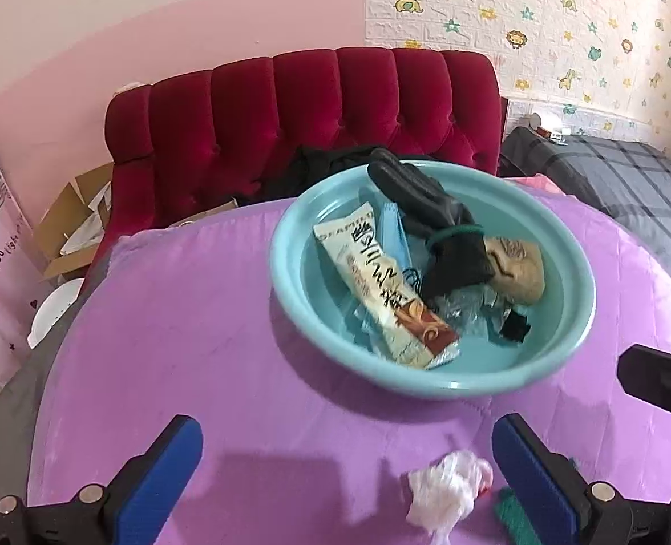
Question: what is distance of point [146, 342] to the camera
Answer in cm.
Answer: 31.7 cm

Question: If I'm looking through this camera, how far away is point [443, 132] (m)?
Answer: 1.012 m

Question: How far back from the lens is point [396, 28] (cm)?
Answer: 93.3 cm

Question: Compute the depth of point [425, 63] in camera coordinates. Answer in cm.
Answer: 93.3 cm

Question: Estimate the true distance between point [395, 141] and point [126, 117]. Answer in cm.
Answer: 80.9 cm

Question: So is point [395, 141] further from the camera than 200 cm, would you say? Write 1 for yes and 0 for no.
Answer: 0

